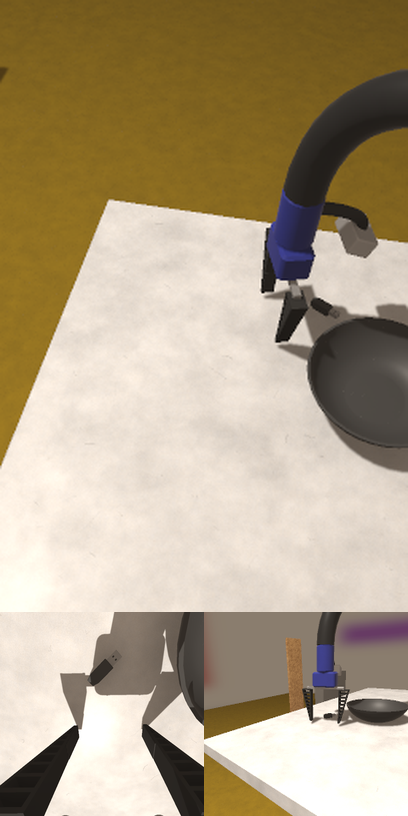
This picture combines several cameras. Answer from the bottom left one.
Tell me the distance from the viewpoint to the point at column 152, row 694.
0.125 m or so.
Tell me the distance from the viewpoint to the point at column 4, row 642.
0.117 m or so.
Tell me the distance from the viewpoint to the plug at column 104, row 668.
0.107 m or so.
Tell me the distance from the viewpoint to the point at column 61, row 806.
0.209 m or so.
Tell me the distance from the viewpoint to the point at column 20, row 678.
0.129 m or so.
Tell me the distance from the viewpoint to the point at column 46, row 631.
0.111 m or so.
